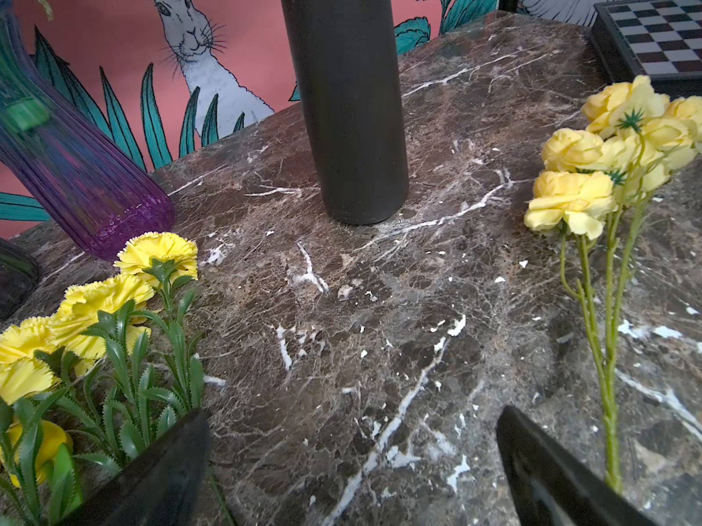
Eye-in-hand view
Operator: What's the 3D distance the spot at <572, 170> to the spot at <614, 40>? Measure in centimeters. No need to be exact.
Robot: 30 centimeters
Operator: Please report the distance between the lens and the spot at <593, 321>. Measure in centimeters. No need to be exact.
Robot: 22 centimeters
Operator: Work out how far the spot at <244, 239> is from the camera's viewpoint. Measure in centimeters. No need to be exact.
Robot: 34 centimeters
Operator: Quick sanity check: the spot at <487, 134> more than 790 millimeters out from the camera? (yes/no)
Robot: no
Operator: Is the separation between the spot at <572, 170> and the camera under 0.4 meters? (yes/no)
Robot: yes
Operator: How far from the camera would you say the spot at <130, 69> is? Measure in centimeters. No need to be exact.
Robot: 41 centimeters
